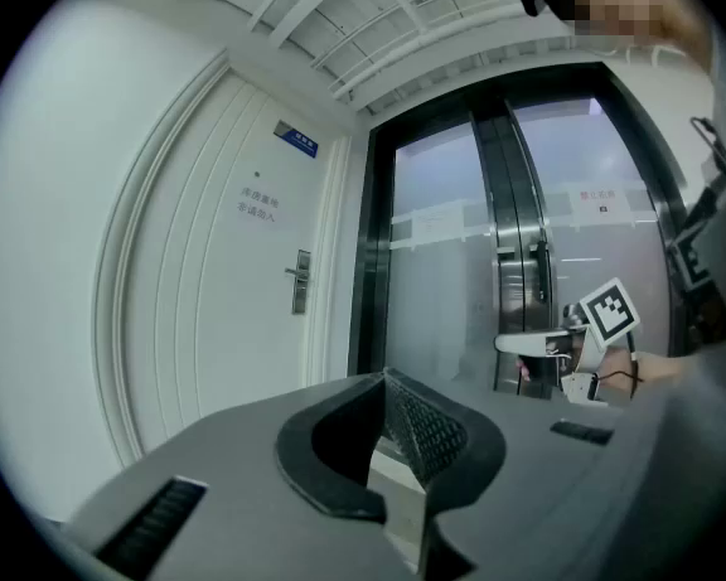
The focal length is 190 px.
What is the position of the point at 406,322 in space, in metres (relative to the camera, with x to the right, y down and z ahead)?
(0.259, 0.191, 1.109)

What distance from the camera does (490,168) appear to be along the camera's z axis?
31.86 inches

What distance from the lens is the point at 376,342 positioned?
121.8 cm

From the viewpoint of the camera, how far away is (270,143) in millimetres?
817

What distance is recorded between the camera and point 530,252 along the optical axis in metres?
0.667

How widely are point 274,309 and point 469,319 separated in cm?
96.2

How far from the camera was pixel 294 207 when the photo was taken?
96.3cm

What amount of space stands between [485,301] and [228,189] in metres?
1.312

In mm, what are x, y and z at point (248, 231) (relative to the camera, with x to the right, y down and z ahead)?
(-530, -266, 790)

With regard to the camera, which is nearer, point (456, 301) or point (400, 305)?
point (456, 301)

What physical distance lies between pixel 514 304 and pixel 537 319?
12.2cm

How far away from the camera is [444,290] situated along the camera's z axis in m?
0.973

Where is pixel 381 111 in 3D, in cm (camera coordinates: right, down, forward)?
(13.6, -171.3, 137.5)

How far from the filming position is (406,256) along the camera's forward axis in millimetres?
1171

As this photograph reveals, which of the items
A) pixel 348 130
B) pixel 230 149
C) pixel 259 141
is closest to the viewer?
pixel 230 149

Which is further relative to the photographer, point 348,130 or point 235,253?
point 348,130

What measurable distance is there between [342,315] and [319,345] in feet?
0.777

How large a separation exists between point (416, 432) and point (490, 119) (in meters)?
1.612

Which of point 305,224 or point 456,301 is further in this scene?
point 305,224

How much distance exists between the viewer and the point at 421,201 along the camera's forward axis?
113.9cm

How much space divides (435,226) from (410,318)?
22.84 inches

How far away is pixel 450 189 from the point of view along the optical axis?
1.002 meters

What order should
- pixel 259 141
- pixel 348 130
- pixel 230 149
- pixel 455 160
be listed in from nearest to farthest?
pixel 230 149 → pixel 259 141 → pixel 455 160 → pixel 348 130
